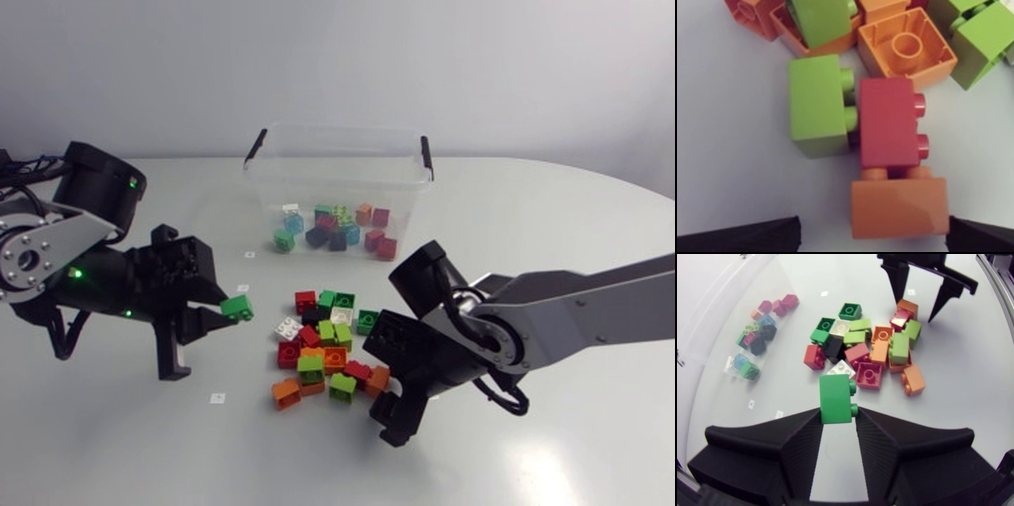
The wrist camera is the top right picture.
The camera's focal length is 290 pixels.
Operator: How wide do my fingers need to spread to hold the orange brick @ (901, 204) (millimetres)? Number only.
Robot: 19
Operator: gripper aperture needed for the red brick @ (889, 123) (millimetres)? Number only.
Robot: 20
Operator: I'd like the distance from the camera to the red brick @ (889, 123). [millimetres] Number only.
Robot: 99
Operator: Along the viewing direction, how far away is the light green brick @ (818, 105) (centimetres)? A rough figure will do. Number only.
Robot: 10
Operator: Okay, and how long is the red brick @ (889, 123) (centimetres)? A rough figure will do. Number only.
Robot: 3
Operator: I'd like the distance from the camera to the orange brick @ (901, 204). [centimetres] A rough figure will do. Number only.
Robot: 9
